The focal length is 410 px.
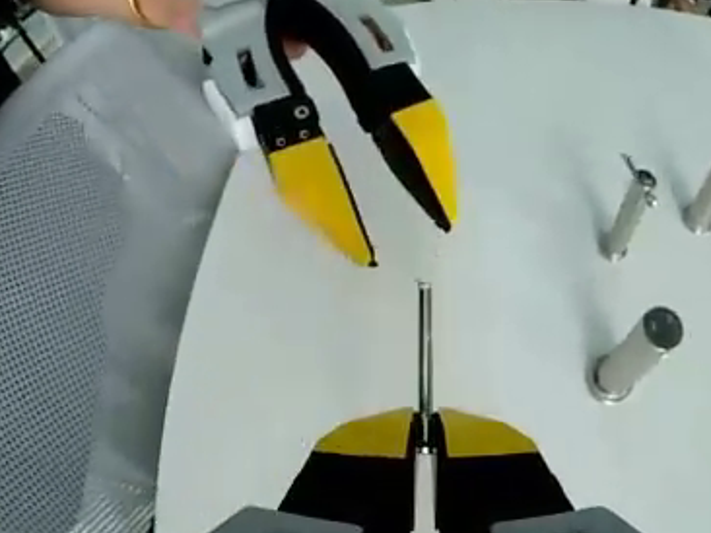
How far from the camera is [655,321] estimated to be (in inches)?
4.90

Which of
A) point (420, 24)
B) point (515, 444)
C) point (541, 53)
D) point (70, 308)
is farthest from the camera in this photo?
point (420, 24)

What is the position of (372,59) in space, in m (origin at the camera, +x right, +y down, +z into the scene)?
(0.005, -0.082, 0.148)

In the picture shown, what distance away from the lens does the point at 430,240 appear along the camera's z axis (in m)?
0.244

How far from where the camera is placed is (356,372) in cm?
20.7

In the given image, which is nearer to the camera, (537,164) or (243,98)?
(243,98)

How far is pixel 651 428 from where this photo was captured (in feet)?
0.504

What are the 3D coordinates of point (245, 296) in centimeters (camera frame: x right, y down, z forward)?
(-6.8, 1.9, 24.7)

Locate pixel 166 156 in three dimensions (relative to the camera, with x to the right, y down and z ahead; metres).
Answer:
(-0.158, -0.085, 0.304)

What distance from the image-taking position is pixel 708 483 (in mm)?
126

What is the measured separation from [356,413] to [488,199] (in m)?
0.156

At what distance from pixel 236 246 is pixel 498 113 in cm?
22.5

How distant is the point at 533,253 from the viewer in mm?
225

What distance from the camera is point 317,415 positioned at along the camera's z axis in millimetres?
198

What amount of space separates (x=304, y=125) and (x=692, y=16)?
0.661m

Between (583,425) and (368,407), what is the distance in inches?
4.18

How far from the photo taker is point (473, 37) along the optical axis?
381 millimetres

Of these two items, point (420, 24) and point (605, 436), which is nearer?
point (605, 436)

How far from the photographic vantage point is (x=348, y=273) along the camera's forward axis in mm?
242

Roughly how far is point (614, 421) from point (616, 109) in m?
0.261

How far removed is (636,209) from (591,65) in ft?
0.806

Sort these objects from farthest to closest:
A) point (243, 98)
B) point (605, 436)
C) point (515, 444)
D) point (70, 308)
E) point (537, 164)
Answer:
1. point (537, 164)
2. point (70, 308)
3. point (605, 436)
4. point (243, 98)
5. point (515, 444)

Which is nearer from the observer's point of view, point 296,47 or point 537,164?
point 296,47
